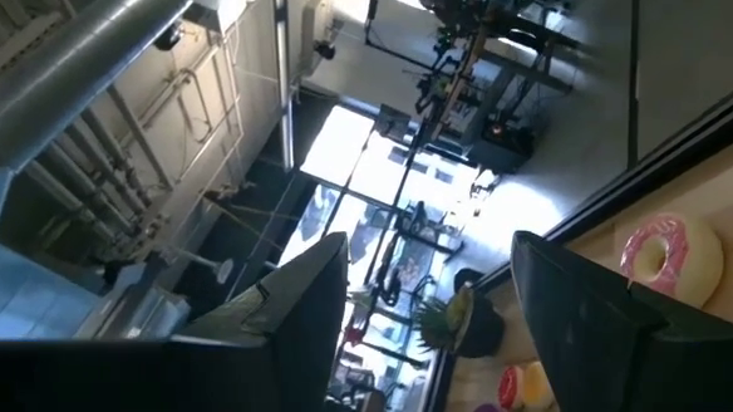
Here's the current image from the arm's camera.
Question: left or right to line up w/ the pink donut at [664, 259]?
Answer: right

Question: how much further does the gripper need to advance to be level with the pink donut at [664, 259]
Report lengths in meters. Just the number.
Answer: 0.180

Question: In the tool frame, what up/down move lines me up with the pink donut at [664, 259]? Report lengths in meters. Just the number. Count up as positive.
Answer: -0.108

